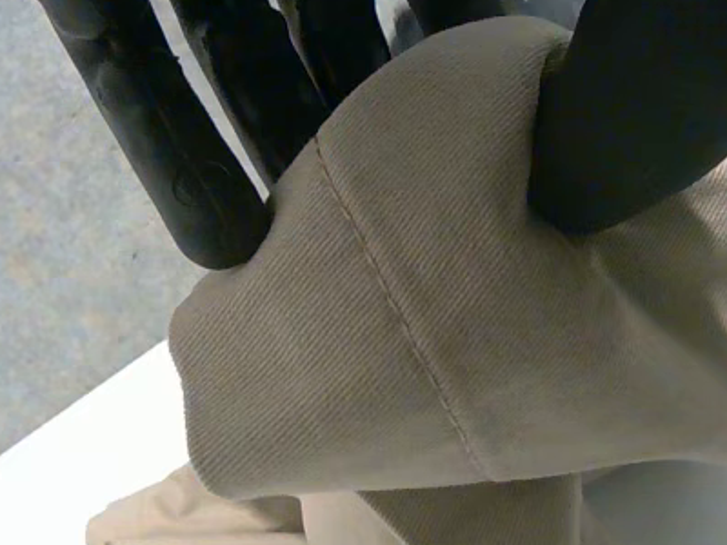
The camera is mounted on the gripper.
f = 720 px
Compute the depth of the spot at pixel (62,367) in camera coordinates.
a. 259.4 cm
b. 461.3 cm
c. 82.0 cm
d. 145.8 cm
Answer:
c
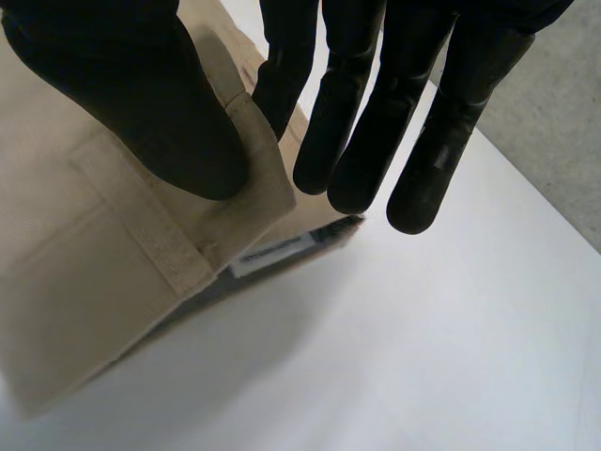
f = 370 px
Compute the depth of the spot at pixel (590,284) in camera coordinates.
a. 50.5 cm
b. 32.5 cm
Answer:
a
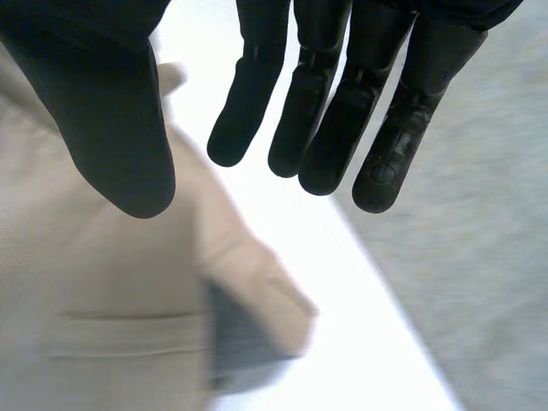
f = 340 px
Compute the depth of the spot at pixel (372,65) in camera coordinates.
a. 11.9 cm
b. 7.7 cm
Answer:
a
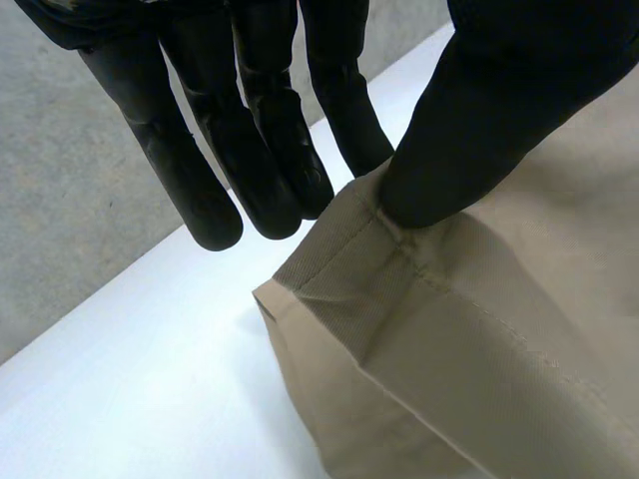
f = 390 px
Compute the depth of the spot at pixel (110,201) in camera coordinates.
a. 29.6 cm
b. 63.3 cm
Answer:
b
